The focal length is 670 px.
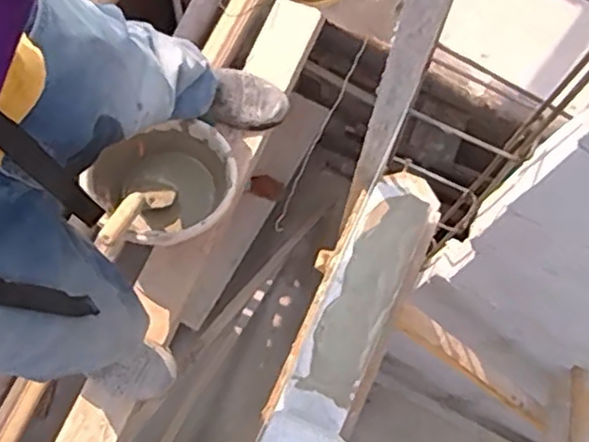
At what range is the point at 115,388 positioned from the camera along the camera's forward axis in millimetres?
1189

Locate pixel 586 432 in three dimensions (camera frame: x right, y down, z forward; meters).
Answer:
(0.556, 0.401, 1.255)

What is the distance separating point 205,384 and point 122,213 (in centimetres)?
182.3

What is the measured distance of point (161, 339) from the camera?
3.961 feet

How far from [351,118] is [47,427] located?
1.693 metres

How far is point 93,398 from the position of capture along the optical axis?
1191 millimetres

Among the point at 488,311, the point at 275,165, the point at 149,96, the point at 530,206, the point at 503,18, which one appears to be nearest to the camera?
the point at 530,206

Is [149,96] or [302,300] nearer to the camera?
[149,96]

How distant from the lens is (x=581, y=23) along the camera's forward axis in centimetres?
135.4

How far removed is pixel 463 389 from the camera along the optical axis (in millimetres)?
2327

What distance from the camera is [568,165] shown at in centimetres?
62.1

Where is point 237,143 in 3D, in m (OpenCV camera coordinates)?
(-0.111, -0.150, 1.301)

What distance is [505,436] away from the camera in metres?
2.298

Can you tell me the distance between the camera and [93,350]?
778 millimetres

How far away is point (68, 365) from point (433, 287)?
733 mm

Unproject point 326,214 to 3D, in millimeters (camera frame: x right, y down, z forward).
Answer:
(138, -26, 2890)

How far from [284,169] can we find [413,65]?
221.8cm

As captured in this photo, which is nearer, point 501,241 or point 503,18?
point 501,241

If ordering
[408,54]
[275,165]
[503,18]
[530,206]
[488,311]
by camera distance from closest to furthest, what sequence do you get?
[408,54], [530,206], [488,311], [503,18], [275,165]

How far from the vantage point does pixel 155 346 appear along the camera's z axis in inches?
47.15

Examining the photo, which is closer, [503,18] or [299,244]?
[503,18]

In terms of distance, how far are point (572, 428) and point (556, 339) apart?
23.3 cm

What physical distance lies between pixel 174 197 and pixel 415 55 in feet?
2.527
